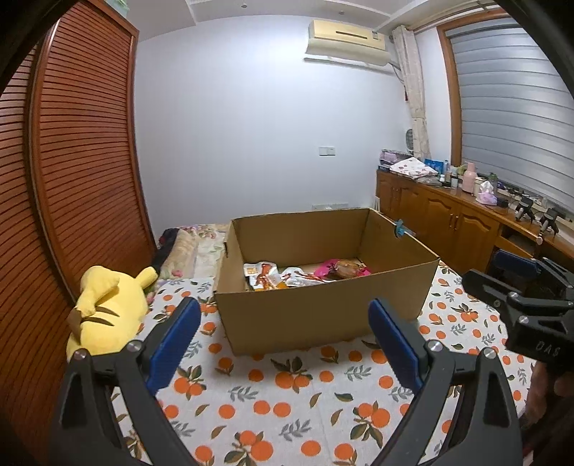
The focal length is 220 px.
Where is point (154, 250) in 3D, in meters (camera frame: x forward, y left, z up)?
(1.186, 0.802, -0.078)

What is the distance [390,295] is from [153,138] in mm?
2303

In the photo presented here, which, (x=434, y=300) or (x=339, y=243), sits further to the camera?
(x=339, y=243)

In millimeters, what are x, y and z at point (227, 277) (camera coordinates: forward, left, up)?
(297, 80, -56)

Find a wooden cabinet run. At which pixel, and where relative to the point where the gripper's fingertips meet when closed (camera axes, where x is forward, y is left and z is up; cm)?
[448,222], offset (116.4, -120.8, 14.8)

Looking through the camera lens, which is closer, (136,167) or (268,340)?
(268,340)

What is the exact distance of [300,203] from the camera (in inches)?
90.07

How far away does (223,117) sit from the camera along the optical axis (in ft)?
5.86

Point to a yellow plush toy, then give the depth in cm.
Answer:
[104, 308], 41.9 cm

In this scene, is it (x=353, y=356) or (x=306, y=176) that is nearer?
(x=353, y=356)

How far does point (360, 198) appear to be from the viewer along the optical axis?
7.752 feet

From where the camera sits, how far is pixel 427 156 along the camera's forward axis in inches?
69.20

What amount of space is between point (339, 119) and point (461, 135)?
1.24 m

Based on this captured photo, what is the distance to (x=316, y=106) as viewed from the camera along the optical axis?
6.134ft

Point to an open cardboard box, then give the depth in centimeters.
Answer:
(323, 315), 26.1 centimeters

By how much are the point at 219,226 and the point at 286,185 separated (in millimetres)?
992

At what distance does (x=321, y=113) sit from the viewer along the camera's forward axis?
190.8 centimetres

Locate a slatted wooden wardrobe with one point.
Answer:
(72, 179)

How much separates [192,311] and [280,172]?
2.12 metres

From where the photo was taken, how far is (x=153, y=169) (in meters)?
1.86

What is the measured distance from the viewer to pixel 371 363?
254 mm
